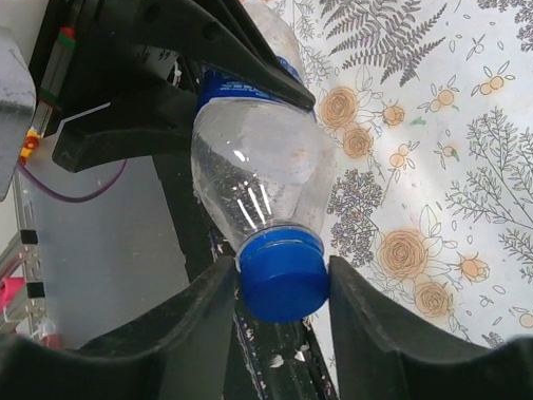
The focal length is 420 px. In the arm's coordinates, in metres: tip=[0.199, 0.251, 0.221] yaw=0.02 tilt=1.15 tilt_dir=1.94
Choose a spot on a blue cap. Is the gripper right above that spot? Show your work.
Blue cap: pixel (283, 272)
Spot straight below the gripper: (281, 264)
Offset right in the picture ≈ 0.012 m
Offset up in the picture ≈ -0.002 m
Picture right, in the arm's axes = (cos(yaw), sin(yaw)) = (cos(0.02), sin(0.02)) = (1.000, 0.020)
Picture up, in the arm's axes = (-sin(yaw), cos(yaw)) = (-0.020, 1.000)
Move = offset right × picture right + offset up × picture up = 0.012 × (1.000, 0.020) + (-0.002) × (-0.020, 1.000) = (0.012, -0.002) m
Target = tip + move = (0.199, 0.251) + (0.012, -0.002) = (0.211, 0.249) m
Length of the move = √(0.012² + (-0.002)²) = 0.012 m
Lined up (within 0.02 m)? 0.012 < 0.02, so yes
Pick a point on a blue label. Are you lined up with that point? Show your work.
Blue label: pixel (217, 84)
Spot straight below the gripper: (281, 264)
Offset right in the picture ≈ -0.045 m
Offset up in the picture ≈ 0.086 m
Picture right, in the arm's axes = (cos(yaw), sin(yaw)) = (cos(0.02), sin(0.02)) = (1.000, 0.020)
Picture up, in the arm's axes = (-sin(yaw), cos(yaw)) = (-0.020, 1.000)
Move = offset right × picture right + offset up × picture up = -0.045 × (1.000, 0.020) + 0.086 × (-0.020, 1.000) = (-0.047, 0.085) m
Target = tip + move = (0.199, 0.251) + (-0.047, 0.085) = (0.152, 0.336) m
Length of the move = √((-0.047)² + 0.085²) = 0.097 m
Lined up (within 0.02 m)? 0.097 ≥ 0.02, so no
